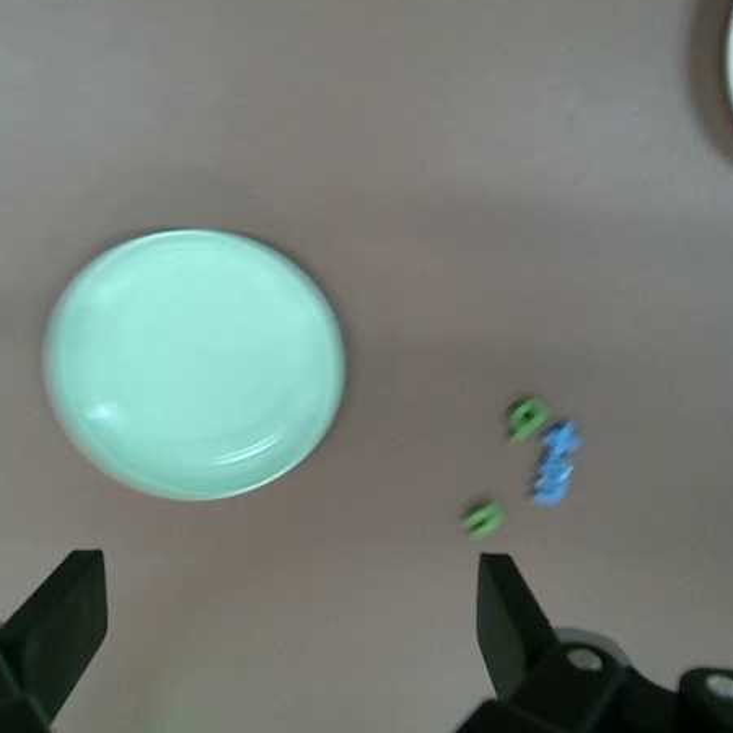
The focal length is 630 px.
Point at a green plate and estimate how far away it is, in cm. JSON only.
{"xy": [193, 357], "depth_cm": 46.2}
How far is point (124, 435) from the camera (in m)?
0.47
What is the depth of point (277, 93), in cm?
41.5
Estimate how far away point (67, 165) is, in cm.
41.9
